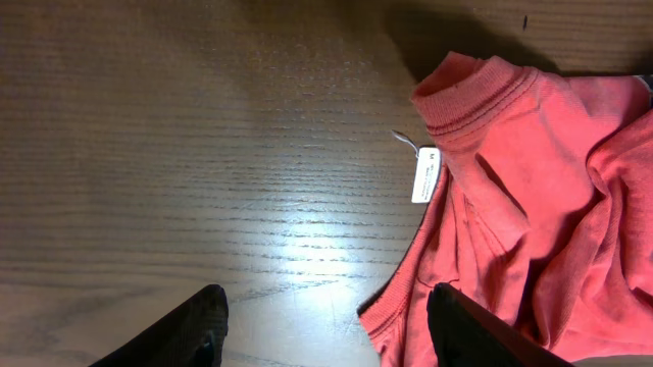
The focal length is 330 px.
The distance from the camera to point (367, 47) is 6.2 in.
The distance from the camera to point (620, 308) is 6.8 in.
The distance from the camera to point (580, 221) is 6.7 in.
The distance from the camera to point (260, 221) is 7.2 in.
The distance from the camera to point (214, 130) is 6.5 in.
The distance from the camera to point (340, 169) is 7.0 in.
